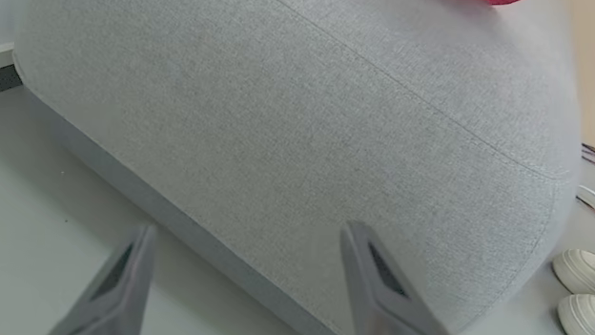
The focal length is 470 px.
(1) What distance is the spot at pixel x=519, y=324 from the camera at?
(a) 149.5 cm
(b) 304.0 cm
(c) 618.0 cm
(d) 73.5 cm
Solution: d
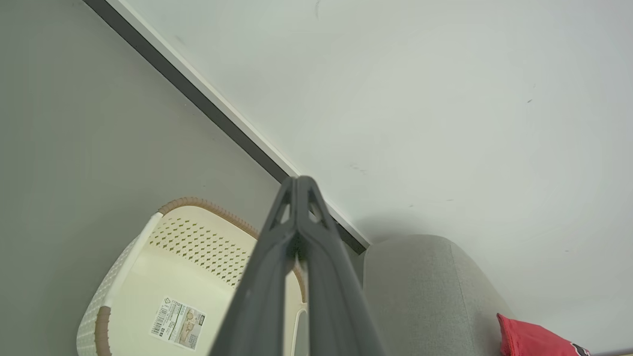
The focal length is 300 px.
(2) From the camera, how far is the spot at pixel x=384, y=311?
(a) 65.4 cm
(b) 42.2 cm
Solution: a
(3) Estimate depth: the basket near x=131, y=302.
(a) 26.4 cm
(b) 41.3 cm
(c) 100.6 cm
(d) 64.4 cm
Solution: b
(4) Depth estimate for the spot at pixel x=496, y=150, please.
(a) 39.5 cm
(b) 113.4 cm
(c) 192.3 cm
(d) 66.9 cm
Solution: d
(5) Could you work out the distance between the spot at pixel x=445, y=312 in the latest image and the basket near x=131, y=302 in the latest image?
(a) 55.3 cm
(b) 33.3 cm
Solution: a
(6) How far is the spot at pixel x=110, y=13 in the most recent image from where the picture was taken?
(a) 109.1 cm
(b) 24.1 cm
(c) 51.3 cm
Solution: c
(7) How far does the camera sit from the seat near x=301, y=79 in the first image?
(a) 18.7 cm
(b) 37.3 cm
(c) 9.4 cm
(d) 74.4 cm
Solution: b
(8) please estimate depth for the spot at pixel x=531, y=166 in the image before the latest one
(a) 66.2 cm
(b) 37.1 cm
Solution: b
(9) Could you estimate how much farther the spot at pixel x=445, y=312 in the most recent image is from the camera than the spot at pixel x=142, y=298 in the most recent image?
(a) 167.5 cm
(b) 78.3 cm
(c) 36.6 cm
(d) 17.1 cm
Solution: d
